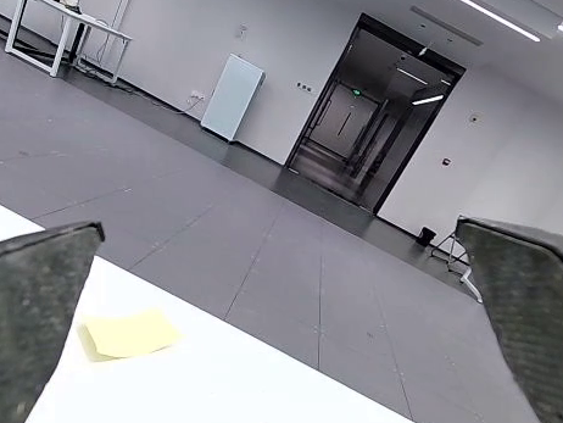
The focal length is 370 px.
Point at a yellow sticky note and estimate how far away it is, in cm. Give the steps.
Position in the image: (146, 332)
Edge pixels: (91, 339), (174, 328)
Apparent size = √((174 - 91)² + (339 - 328)²) = 84 px
Real size ≈ 7.9 cm
Depth = focal length × real size / apparent size = 370 × 7.9 / 84 = 34.8 cm
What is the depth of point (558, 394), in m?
0.06
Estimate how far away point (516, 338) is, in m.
0.07
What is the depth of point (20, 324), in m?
0.07
